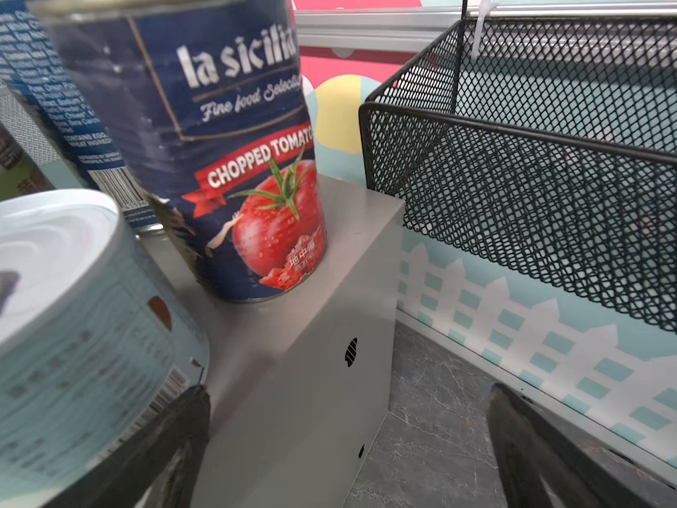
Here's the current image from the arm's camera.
<question>Does the TCP fall short of the blue can seen at (48,106) after 20 cm along its heading?</question>
<answer>no</answer>
<question>can u tell if the blue can seen at (48,106) is left or right of gripper</question>
<answer>left</answer>
